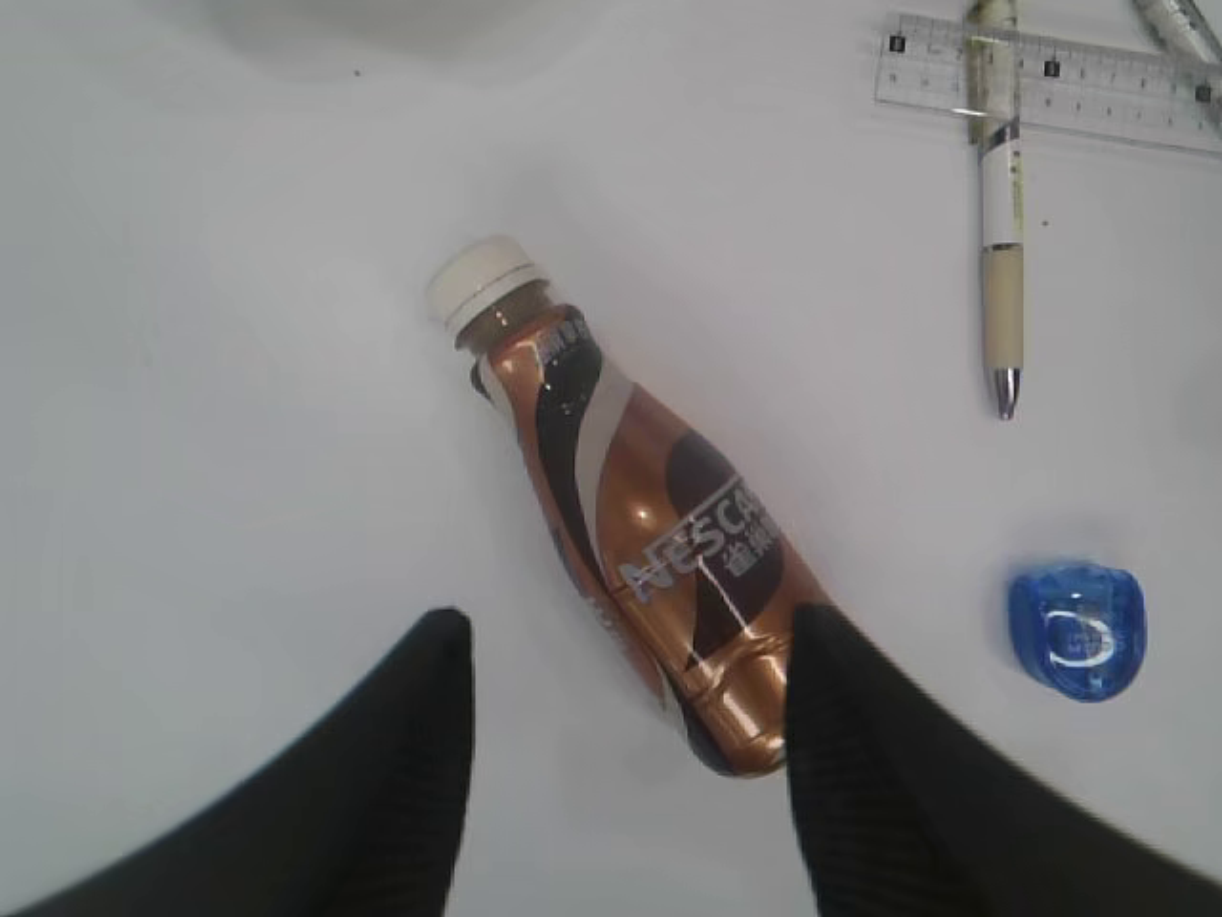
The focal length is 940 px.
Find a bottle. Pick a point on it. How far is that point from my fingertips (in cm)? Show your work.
Where the fingertips would meet: at (630, 674), depth ≈ 12.0 cm
Bottle: at (684, 568), depth ≈ 24.5 cm
Ahead = object depth - fingertip depth = 24.5 - 12.0 = 12.5 cm
Right of the fingertips ≈ 1.7 cm
Down from the fingertips ≈ 0.5 cm
Total distance = sqrt(ahead^2 + right^2 + down^2) = sqrt(12.5^2 + 1.7^2 + 0.5^2) = 12.6 cm
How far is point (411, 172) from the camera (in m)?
0.30
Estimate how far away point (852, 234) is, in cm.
30.3
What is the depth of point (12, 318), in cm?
29.4
